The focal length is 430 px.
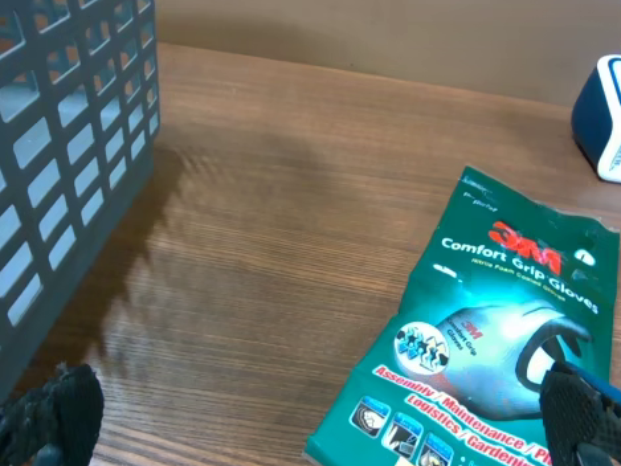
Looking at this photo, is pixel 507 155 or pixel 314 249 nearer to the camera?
pixel 314 249

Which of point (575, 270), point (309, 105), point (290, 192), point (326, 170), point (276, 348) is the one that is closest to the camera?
point (276, 348)

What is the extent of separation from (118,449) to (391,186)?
0.958ft

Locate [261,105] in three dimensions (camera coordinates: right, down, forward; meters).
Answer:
(-0.056, -0.146, 0.493)

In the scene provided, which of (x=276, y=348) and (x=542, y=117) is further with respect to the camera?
(x=542, y=117)

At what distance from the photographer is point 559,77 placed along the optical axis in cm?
53.7

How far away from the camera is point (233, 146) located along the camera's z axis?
427 millimetres

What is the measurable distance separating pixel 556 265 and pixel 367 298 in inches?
5.63

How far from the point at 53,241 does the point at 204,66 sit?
39.0 cm

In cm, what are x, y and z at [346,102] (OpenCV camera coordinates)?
(4.3, -15.5, 51.2)

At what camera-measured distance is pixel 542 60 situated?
528mm

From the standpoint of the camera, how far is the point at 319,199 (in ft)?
1.23

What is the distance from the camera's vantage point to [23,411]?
72mm

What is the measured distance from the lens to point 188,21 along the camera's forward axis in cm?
58.4

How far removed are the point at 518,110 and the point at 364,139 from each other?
0.742 ft

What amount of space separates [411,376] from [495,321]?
7.1 cm

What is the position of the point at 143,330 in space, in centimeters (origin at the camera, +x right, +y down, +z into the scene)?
(-10.3, 6.0, 26.8)

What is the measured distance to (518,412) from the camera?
22.1 cm

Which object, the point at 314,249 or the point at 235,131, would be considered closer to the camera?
the point at 314,249

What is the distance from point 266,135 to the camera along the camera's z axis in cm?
44.6

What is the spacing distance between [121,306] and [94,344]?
0.097 feet

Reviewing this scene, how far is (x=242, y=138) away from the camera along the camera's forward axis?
43.8 centimetres

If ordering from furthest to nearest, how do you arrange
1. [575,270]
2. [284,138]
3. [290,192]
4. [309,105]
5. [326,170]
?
[309,105]
[284,138]
[326,170]
[290,192]
[575,270]
